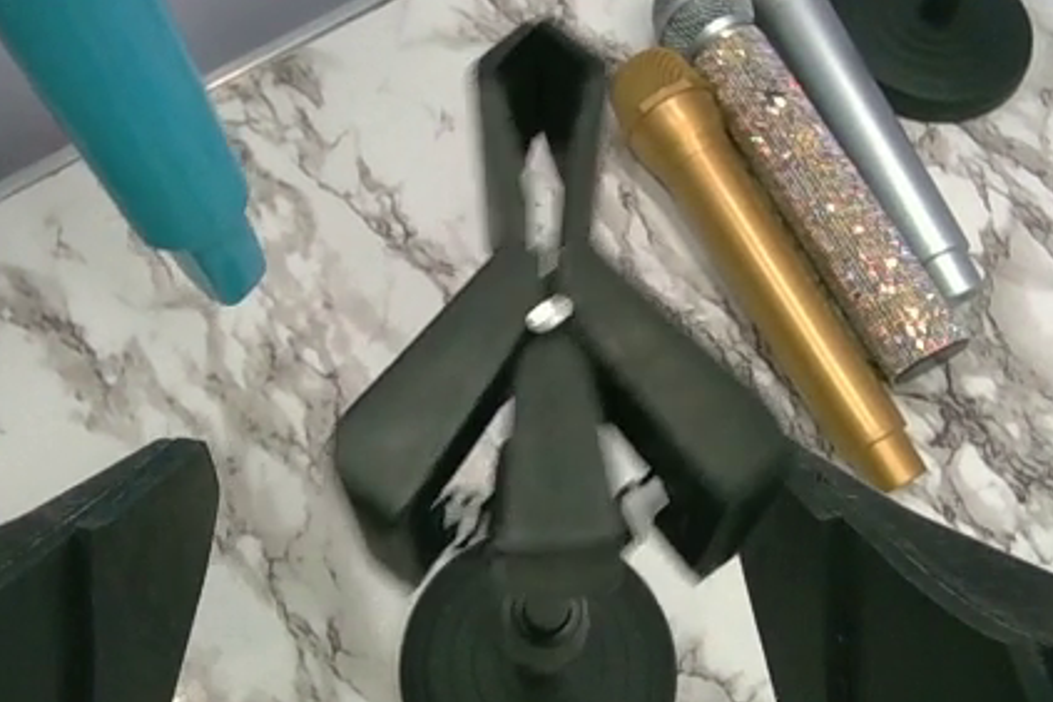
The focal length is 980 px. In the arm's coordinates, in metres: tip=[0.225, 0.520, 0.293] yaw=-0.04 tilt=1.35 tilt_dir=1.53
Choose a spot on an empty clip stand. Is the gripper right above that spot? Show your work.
Empty clip stand: at (536, 688)
Spot straight below the gripper: (472, 460)
Gap right in the image ≈ 0.013 m
Gap up in the image ≈ 0.000 m
Image right, in the arm's axes = (cos(yaw), sin(yaw)) = (cos(-0.04), sin(-0.04)) = (0.999, -0.040)
Image up, in the arm's axes = (-sin(yaw), cos(yaw)) = (0.040, 0.999)
Move = gap right * image right + gap up * image up = 0.013 * (0.999, -0.040) + 0.000 * (0.040, 0.999) = (0.013, -0.001) m
Goal = tip + move = (0.225, 0.520) + (0.013, -0.001) = (0.238, 0.519) m
Length of the move = sqrt(0.013^2 + (-0.001)^2) = 0.013 m
Lined up (within 0.02 m)? 0.013 < 0.02, so yes
